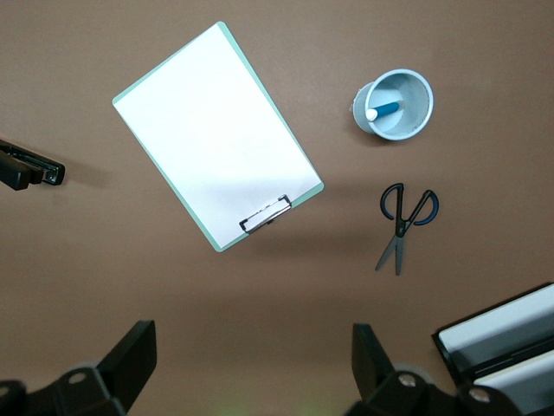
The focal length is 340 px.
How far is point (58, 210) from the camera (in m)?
0.588
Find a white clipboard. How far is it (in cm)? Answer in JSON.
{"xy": [201, 113], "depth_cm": 54.2}
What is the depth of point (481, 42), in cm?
50.7
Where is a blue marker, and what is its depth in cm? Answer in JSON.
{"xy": [383, 110], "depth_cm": 50.2}
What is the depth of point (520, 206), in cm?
56.1
